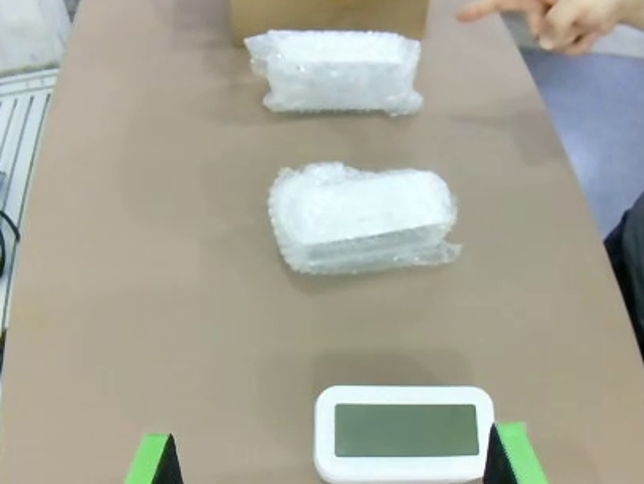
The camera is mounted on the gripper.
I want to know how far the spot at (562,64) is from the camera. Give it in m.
2.099 m

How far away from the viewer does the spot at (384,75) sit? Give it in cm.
58.5 cm

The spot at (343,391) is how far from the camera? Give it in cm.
42.2 cm

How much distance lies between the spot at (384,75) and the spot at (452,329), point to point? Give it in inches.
10.6 in

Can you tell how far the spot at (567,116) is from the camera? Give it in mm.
1937 mm

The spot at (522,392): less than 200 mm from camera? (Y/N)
N

